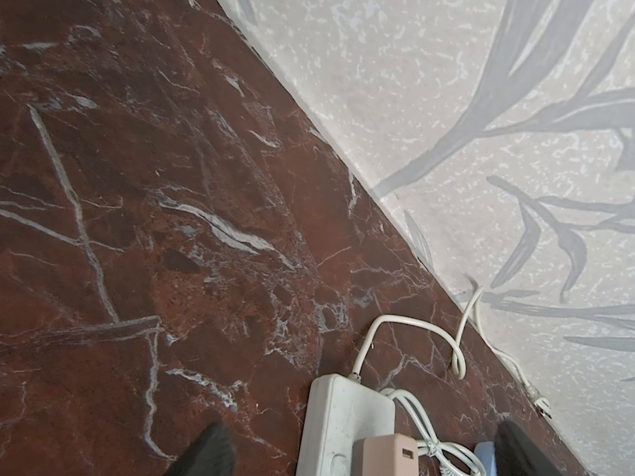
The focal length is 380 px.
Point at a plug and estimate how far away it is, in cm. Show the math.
Position in the image: (386, 456)
Edge pixels: (351, 469), (418, 471)
Apparent size = sqrt((418 - 351)^2 + (471 - 469)^2) = 67 px
True size: about 4.9 cm
Depth = focal length * true size / apparent size = 380 * 4.9 / 67 = 27.8 cm
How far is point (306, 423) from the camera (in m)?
0.302
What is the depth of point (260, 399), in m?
0.288
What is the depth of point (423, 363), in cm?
44.9
